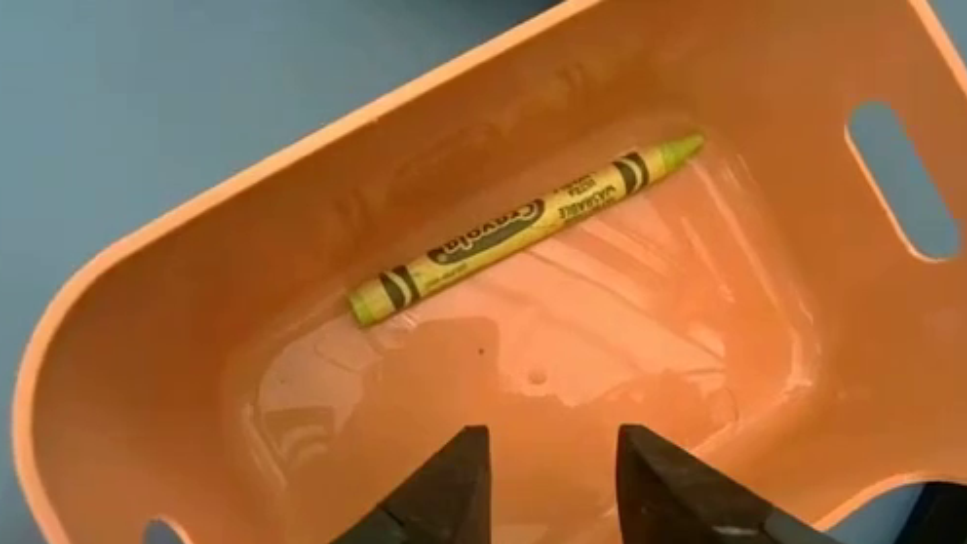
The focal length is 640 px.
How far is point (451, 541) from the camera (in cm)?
6.7
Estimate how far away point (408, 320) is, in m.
0.150
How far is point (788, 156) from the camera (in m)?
0.141
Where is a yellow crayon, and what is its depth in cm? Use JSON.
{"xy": [581, 197], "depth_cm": 14.7}
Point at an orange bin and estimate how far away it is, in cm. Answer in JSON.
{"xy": [737, 318], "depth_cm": 15.9}
